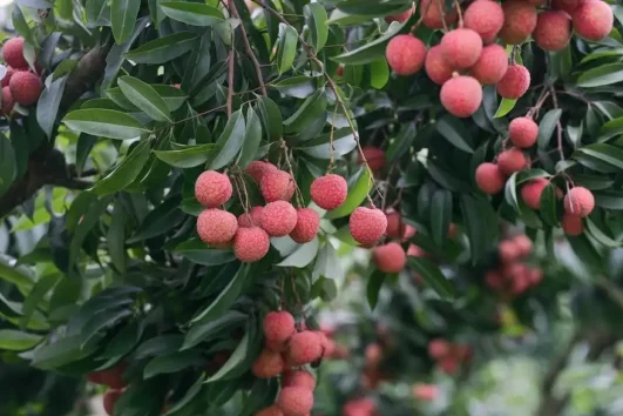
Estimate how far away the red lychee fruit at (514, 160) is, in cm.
173.3
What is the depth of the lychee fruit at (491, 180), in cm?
174.4
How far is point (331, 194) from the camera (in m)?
1.538
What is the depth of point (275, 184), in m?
1.514
